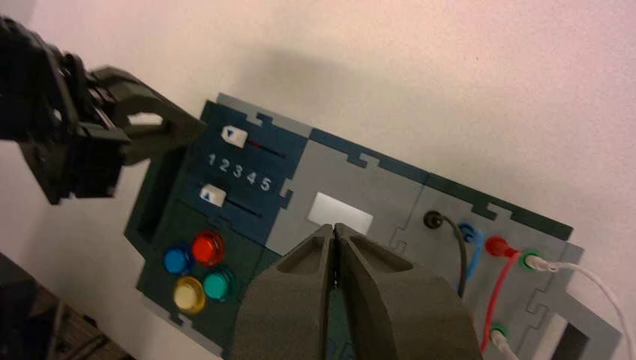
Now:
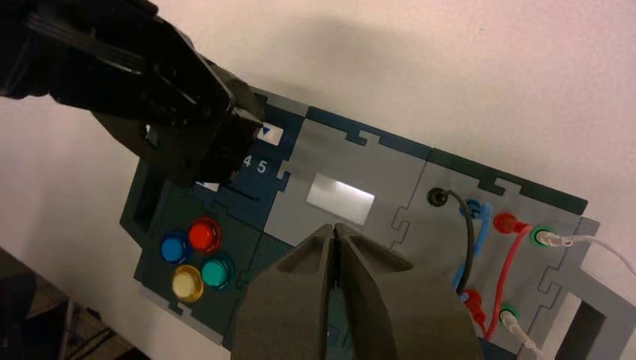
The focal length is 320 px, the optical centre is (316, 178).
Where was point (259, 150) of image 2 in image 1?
[264, 168]
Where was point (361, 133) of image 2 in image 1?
[361, 156]
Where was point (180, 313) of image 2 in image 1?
[180, 325]
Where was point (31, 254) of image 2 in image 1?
[29, 260]
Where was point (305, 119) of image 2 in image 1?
[309, 140]
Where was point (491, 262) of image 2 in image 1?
[483, 283]
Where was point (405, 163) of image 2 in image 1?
[403, 186]
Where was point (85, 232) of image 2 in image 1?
[86, 239]
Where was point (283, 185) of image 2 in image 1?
[286, 203]
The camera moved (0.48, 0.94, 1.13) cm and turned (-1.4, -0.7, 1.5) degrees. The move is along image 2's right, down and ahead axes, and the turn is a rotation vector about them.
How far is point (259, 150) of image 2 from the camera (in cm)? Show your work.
Match in image 1: (264, 168)
Lens distortion: small
Corrected for the turn = (264, 168) rotated by (1.4, 0.7, -1.5) degrees = (268, 162)
Disparity in y = 162 - 150 = 12 px
Pixels from centre = 162 - 178 = -16 px
Depth = (focal length · move down - pixels from centre · move ahead) / disparity = (320 · 0.94 - (-16) · 1.13) / 12 = (300.8 - (-18.08)) / 12 = 318.88 / 12 = 26.6 cm
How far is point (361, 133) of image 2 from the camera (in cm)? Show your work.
Match in image 1: (361, 156)
Lens distortion: small
Corrected for the turn = (361, 156) rotated by (1.4, 0.7, -1.5) degrees = (364, 147)
Disparity in y = 147 - 133 = 14 px
Pixels from centre = 147 - 178 = -31 px
Depth = (focal length · move down - pixels from centre · move ahead) / disparity = (320 · 0.94 - (-31) · 1.13) / 14 = (300.8 - (-35.03)) / 14 = 335.83 / 14 = 24.0 cm
